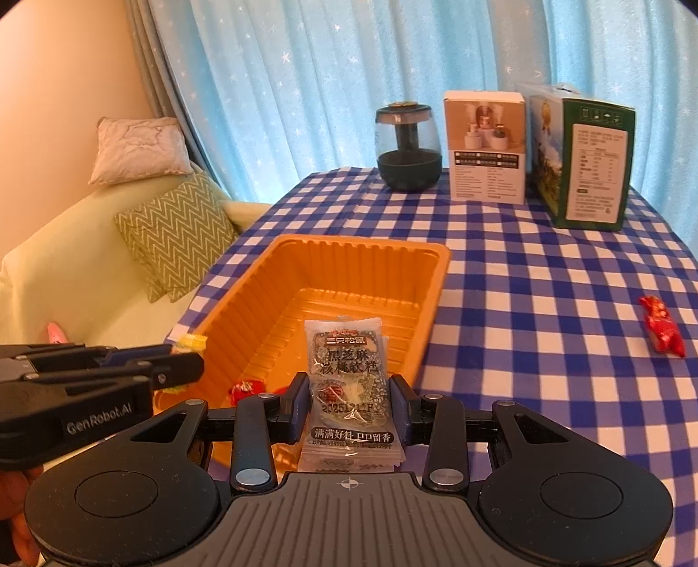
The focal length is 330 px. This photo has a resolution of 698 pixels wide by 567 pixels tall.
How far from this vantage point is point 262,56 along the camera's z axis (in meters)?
0.861

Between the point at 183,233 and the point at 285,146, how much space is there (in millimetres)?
488

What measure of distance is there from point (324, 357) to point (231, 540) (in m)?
0.105

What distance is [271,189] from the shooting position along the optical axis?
4.228 ft

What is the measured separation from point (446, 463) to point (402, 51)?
88.5cm

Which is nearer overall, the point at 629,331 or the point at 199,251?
the point at 629,331

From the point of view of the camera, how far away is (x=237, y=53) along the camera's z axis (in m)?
0.932

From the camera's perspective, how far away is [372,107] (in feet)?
2.754

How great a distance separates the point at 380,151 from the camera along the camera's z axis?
602mm

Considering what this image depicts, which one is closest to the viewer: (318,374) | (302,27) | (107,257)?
(318,374)

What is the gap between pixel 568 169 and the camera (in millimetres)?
374

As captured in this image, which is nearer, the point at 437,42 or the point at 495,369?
the point at 495,369

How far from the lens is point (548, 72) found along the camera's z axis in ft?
1.620

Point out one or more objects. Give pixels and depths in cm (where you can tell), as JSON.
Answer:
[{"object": "checked tablecloth", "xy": [526, 270], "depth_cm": 37.0}, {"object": "clear sesame-cake packet", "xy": [347, 372]}, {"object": "red candy", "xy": [661, 331]}]

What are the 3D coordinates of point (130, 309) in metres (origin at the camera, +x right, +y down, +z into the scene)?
(-0.858, 0.091, 1.088)

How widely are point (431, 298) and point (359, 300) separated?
0.415ft

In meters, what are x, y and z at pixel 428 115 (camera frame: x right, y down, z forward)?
(0.144, -0.309, 0.538)

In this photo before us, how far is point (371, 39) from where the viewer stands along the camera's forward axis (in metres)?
0.692
